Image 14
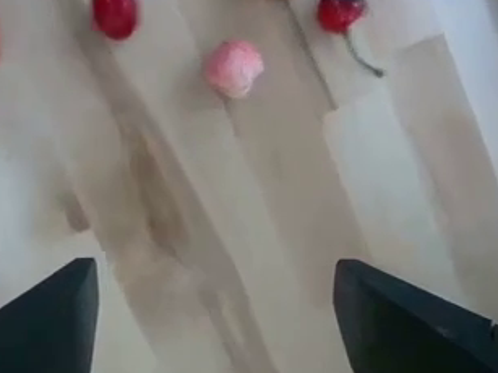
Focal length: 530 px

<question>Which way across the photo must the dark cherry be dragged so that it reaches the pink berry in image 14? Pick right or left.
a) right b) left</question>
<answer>b</answer>
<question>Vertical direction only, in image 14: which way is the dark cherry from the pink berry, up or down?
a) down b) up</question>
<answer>b</answer>
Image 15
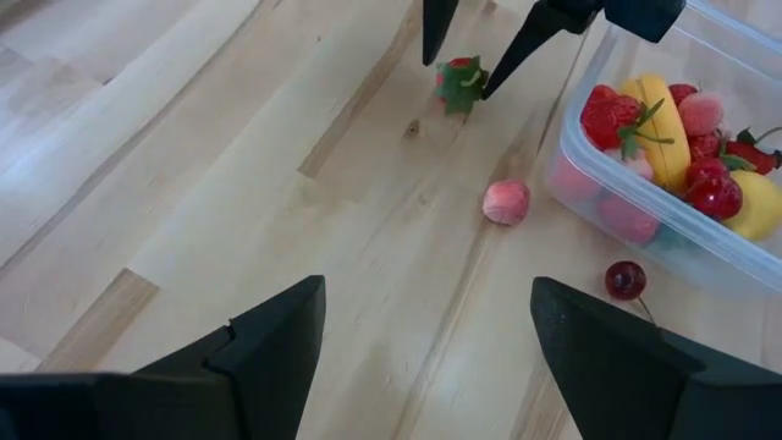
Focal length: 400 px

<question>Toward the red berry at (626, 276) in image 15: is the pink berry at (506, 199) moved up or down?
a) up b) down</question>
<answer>b</answer>
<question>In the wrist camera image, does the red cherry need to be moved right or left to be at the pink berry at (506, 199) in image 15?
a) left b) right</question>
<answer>a</answer>
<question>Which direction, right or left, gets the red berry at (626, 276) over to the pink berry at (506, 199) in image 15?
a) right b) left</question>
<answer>b</answer>
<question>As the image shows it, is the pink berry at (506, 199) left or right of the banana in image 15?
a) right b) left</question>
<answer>b</answer>
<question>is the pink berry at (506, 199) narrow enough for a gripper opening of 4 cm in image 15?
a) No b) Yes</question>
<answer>b</answer>
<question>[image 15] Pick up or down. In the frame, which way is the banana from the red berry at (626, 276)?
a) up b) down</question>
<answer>a</answer>
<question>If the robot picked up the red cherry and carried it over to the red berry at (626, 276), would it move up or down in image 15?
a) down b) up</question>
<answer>a</answer>
